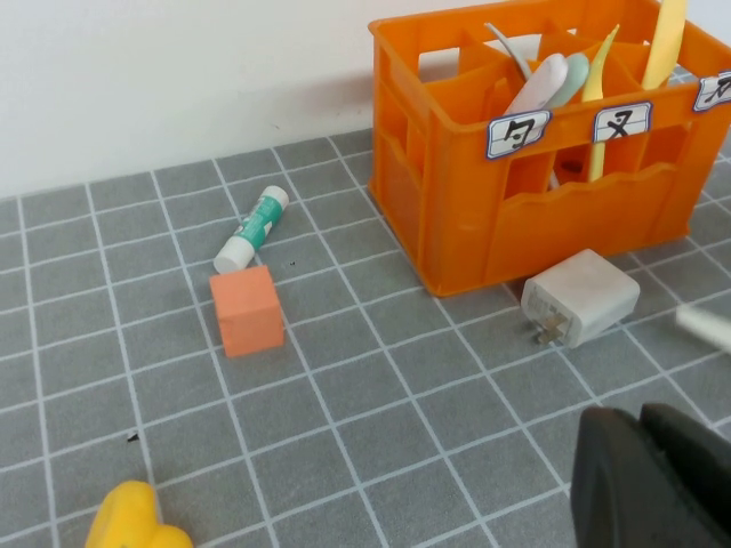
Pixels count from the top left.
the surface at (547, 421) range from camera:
39.7 centimeters
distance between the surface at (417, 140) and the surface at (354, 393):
16.3 centimeters
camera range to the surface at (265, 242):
50.8 centimeters
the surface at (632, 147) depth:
42.6 centimeters
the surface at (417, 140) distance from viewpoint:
43.8 centimeters
